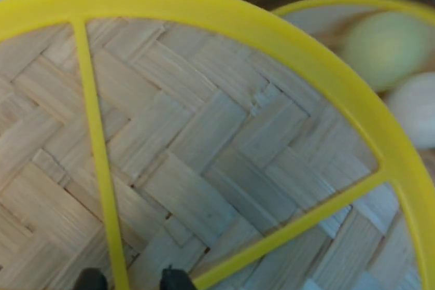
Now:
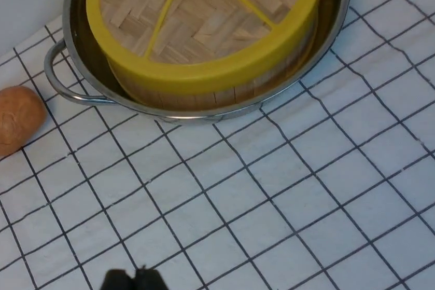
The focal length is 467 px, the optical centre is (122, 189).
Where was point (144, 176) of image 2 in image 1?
out of view
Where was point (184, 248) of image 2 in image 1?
out of view
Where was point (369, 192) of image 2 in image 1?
out of view
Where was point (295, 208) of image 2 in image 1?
out of view
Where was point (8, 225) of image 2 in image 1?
out of view
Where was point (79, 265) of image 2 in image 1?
out of view
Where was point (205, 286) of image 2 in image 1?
out of view
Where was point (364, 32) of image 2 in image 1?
out of view
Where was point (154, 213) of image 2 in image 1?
out of view
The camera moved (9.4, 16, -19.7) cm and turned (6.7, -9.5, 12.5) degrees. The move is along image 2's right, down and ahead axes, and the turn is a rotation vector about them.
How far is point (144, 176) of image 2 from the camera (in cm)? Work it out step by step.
Same point in image 1: out of view, so can't triangulate
Depth: about 48.1 cm
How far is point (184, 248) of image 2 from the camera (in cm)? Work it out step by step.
Same point in image 1: out of view, so can't triangulate
Depth: about 44.4 cm
